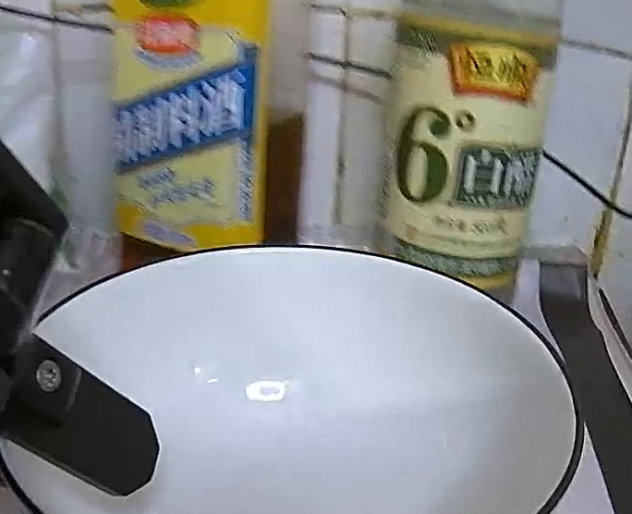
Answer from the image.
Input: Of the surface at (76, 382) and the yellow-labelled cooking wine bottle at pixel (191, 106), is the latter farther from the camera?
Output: Yes.
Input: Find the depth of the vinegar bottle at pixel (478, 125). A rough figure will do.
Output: Somewhere near 25 centimetres.
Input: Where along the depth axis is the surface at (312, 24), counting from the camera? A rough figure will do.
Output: I'd say 33 centimetres.
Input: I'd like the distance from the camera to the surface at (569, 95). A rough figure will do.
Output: Roughly 33 centimetres from the viewpoint.
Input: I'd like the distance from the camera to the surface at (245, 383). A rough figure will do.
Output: I'd estimate 17 centimetres.
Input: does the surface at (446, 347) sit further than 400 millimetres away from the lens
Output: No.
